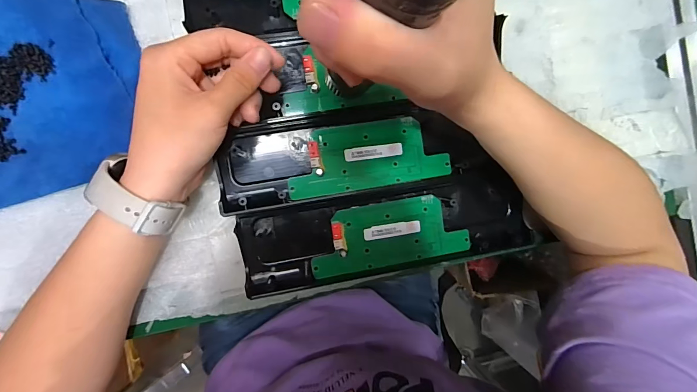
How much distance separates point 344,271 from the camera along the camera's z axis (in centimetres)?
29.5

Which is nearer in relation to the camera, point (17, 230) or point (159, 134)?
point (159, 134)

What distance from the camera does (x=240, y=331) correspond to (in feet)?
1.52

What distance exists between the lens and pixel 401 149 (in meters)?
0.30

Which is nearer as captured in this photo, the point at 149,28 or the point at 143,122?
the point at 143,122

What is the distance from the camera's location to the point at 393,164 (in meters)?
0.30

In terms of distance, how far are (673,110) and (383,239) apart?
308 millimetres

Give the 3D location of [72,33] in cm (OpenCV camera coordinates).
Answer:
(-20.9, -12.3, 26.3)

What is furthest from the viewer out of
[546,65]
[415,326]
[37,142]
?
[415,326]

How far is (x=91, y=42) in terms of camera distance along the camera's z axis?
26.6 centimetres

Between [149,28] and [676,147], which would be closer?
[149,28]

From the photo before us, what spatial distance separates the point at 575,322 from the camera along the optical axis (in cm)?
25.2

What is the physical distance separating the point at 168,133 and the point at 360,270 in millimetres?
178

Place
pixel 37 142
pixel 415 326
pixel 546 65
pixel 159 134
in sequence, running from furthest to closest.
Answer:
1. pixel 415 326
2. pixel 546 65
3. pixel 37 142
4. pixel 159 134

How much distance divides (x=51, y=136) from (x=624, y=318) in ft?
1.40

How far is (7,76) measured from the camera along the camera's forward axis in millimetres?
263

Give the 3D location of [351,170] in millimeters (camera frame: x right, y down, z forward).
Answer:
(3, -22, 293)

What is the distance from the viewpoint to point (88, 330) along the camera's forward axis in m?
0.23

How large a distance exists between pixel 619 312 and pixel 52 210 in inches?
16.55

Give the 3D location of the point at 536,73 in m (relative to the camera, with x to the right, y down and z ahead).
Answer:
(0.172, -0.111, 0.318)

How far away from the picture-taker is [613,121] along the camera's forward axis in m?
0.33

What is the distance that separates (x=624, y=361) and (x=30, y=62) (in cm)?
46.1

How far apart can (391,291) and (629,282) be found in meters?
0.29
